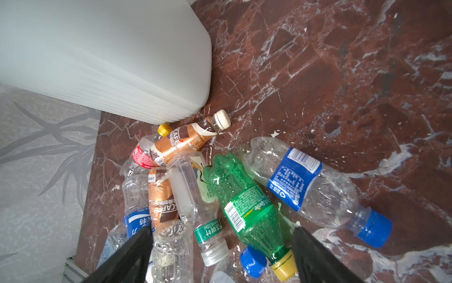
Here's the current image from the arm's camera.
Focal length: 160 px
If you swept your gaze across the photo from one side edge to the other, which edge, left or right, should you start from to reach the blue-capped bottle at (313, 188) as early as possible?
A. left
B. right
B.
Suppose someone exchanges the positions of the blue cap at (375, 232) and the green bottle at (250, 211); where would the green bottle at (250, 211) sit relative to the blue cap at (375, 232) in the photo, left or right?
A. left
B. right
B.
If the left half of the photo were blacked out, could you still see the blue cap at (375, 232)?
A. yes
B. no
A.
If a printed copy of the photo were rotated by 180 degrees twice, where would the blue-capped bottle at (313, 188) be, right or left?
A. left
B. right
B.
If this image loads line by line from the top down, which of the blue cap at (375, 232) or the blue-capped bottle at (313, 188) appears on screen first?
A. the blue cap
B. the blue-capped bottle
B.
